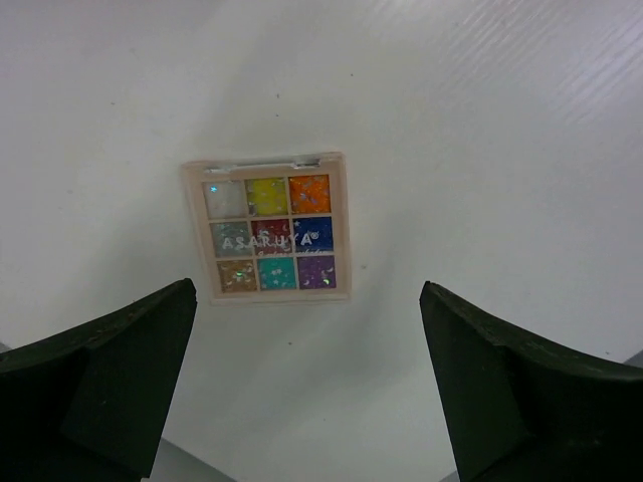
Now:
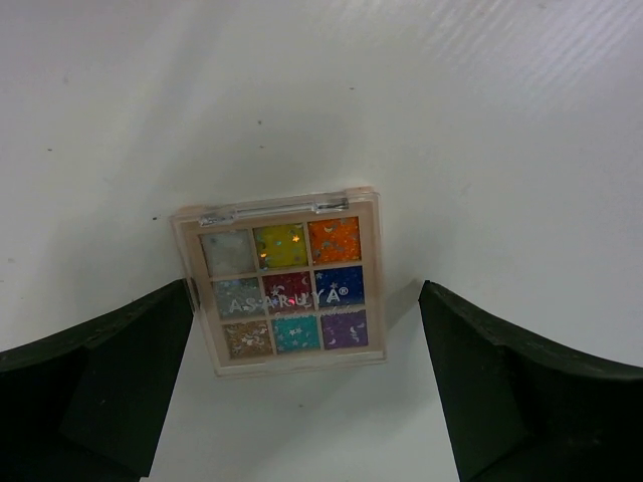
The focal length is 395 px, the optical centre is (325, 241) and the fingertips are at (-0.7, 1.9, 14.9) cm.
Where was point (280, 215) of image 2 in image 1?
[266, 169]
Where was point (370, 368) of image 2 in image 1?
[337, 307]
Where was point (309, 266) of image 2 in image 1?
[288, 214]
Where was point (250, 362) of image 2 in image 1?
[238, 296]
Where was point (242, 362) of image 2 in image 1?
[232, 295]
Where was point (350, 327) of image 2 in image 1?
[321, 271]
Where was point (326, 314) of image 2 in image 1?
[300, 256]
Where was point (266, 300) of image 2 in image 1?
[252, 240]
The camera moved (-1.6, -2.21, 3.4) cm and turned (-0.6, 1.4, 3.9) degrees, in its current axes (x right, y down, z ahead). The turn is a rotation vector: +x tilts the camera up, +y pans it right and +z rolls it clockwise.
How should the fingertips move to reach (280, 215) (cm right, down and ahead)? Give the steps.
Match in image 1: (266, 169)
Lens distortion: small
Without the rotation = (266, 169) rotated by (0.6, -1.4, -3.9) degrees = (251, 169)
Parallax in y = 169 - 215 = -46 px
Pixels from centre = 169 - 241 = -72 px
Depth = (focal length × move down - pixels from centre × move ahead) / parallax = (395 × (-2.21) - (-72) × 3.4) / (-46) = (-872.95 - (-244.8)) / (-46) = -628.15 / (-46) = 13.7 cm
Right of the camera = (x - centre x) × depth / focal length = (280 - 325) × 13.7 / 395 = -1.6 cm
Down from the camera = (y - centre y) × depth / focal length = (215 - 241) × 13.7 / 395 = -0.9 cm
Offset = (right, down, depth) - fingertips = (-1.6, -0.9, 13.7) - (-0.7, 1.9, 14.9) = (-0.9, -2.8, -1.2) cm
Would the fingertips close on that exact spot? no
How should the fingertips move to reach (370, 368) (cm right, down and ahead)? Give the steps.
Match in image 1: (337, 307)
Lens distortion: small
Without the rotation = (337, 307) rotated by (0.6, -1.4, -3.9) degrees = (332, 302)
Parallax in y = 302 - 368 = -66 px
Pixels from centre = 302 - 241 = 61 px
Depth = (focal length × move down - pixels from centre × move ahead) / parallax = (395 × (-2.21) - 61 × 3.4) / (-66) = (-872.95 - 207.4) / (-66) = -1080.35 / (-66) = 16.4 cm
Right of the camera = (x - centre x) × depth / focal length = (370 - 325) × 16.4 / 395 = 1.9 cm
Down from the camera = (y - centre y) × depth / focal length = (368 - 241) × 16.4 / 395 = 5.3 cm
Offset = (right, down, depth) - fingertips = (1.9, 5.3, 16.4) - (-0.7, 1.9, 14.9) = (2.6, 3.4, 1.5) cm
Would the fingertips close on that exact spot? no
